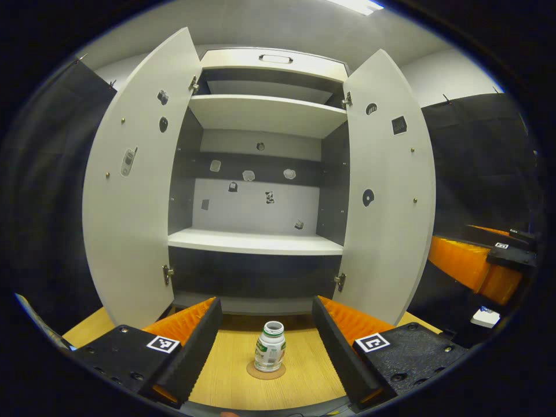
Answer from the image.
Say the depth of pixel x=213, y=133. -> ~659 millimeters
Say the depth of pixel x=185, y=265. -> ~500 millimeters
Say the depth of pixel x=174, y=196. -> ~451 millimeters
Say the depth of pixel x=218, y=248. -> ~408 millimeters
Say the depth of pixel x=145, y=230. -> ~285 millimeters
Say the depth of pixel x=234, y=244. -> ~440 millimeters
